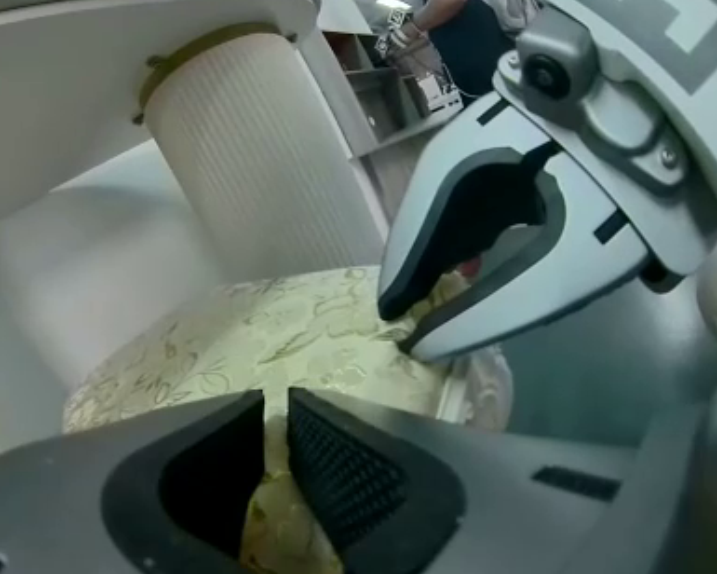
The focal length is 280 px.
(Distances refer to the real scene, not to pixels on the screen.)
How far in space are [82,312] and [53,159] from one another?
347mm

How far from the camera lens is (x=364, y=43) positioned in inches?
46.28

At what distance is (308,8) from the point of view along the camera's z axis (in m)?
0.31

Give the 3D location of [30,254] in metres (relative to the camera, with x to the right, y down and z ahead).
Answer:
(-0.675, -0.048, 0.332)

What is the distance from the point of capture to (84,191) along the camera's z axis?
0.42 meters

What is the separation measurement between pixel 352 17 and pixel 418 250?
6.722ft

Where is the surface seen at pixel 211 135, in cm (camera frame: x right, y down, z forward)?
(-18.6, -20.3, 30.2)

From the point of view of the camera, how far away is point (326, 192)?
405mm

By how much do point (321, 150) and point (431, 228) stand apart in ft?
1.06

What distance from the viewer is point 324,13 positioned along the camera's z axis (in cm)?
112.0

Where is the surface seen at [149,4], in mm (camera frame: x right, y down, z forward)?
(-179, -273, 138)

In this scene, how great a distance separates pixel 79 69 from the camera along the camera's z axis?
14.7 centimetres

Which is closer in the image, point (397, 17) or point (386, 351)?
point (386, 351)

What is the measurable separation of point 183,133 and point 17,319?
0.55m

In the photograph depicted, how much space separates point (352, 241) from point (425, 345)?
1.150ft

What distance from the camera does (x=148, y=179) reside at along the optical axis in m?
0.54

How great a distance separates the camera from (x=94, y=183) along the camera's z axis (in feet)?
1.42

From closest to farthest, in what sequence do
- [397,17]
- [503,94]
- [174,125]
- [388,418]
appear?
1. [388,418]
2. [503,94]
3. [174,125]
4. [397,17]

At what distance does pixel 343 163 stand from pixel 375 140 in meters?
0.81

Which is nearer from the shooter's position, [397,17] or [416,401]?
[416,401]

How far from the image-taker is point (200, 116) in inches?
11.30

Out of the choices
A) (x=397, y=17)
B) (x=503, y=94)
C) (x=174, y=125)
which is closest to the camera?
(x=503, y=94)

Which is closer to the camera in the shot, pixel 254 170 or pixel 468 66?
pixel 254 170
